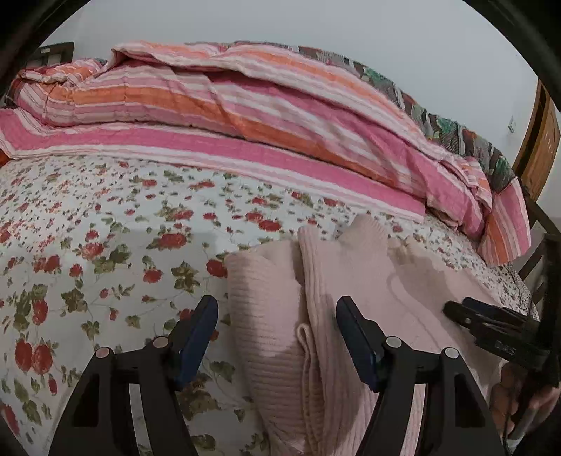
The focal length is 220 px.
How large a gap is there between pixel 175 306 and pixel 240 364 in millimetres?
54

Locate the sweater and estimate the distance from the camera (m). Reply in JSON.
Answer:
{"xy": [267, 298], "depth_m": 0.117}

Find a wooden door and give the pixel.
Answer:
(540, 140)

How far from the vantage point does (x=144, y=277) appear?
0.130m

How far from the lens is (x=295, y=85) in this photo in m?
0.284

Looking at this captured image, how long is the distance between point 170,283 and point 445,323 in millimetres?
249

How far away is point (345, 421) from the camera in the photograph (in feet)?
0.225

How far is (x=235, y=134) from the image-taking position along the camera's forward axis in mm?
340

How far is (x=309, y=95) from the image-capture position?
0.302m

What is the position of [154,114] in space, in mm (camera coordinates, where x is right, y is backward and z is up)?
(-224, -294, 235)

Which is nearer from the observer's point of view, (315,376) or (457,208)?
(315,376)

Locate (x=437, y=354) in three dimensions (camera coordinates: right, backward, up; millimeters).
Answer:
(68, -63, -47)

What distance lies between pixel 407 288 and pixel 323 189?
0.656 ft

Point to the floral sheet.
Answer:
(88,228)

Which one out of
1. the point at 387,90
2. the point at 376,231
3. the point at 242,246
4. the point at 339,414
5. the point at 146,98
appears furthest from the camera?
the point at 387,90

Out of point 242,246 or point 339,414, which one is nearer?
point 339,414

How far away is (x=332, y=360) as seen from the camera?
9.1cm

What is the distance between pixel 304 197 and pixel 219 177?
124 mm

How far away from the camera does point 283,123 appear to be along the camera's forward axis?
32.3cm

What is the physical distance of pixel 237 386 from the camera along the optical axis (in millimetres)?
99
